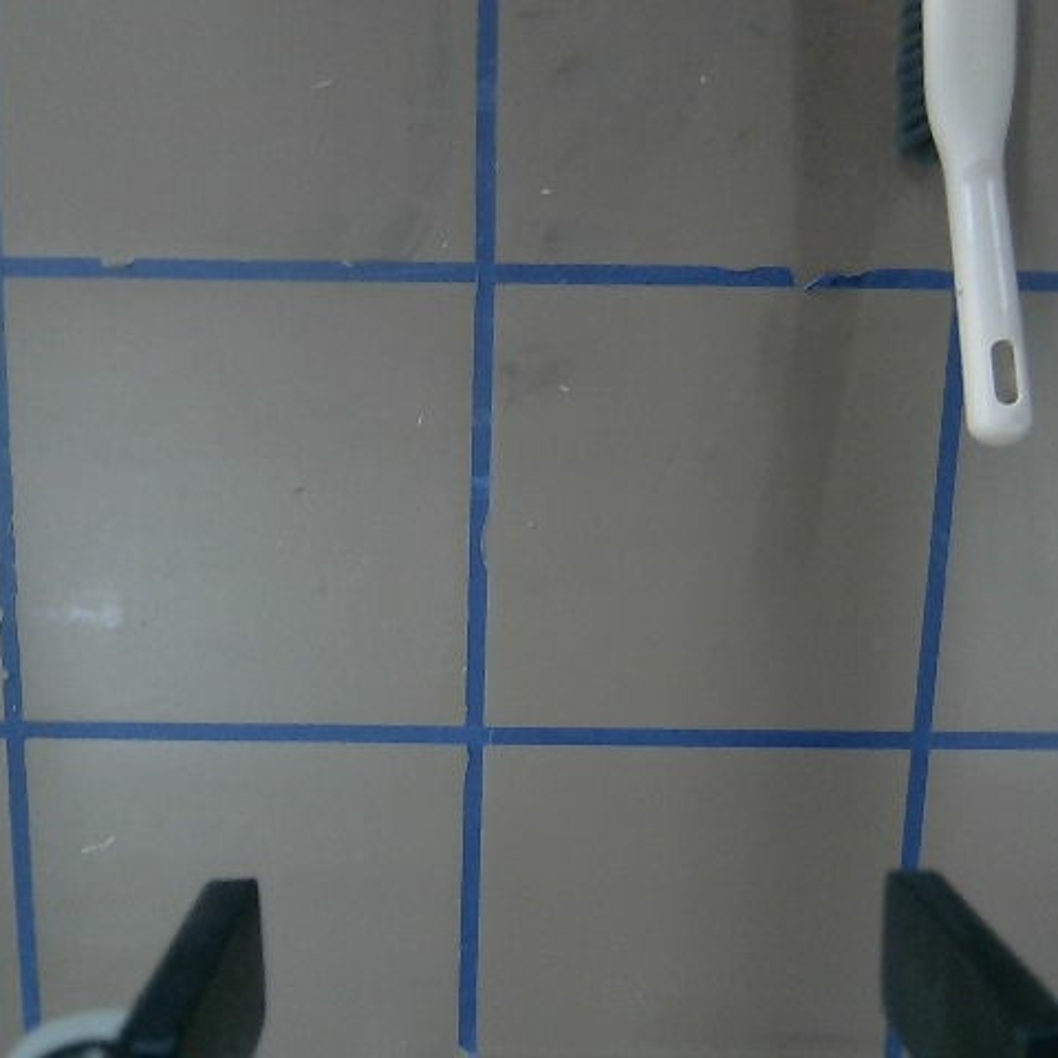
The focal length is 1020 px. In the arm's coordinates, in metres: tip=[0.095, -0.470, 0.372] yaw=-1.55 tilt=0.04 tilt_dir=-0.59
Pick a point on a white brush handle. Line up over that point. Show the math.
White brush handle: pixel (968, 34)
Spot straight below the gripper: (505, 594)
Gap right in the image ≈ 0.202 m
Gap up in the image ≈ 0.247 m
Image right, in the arm's axes = (cos(yaw), sin(yaw)) = (cos(-1.55), sin(-1.55)) = (0.021, -1.000)
Image up, in the arm's axes = (-sin(yaw), cos(yaw)) = (1.000, 0.021)
Move = gap right × image right + gap up × image up = 0.202 × (0.021, -1.000) + 0.247 × (1.000, 0.021) = (0.251, -0.197) m
New position = tip + move = (0.095, -0.470) + (0.251, -0.197) = (0.346, -0.667) m
Distance to move = √(0.251² + (-0.197)²) = 0.319 m
Lined up before moving (within 0.02 m)? 0.319 ≥ 0.02, so no
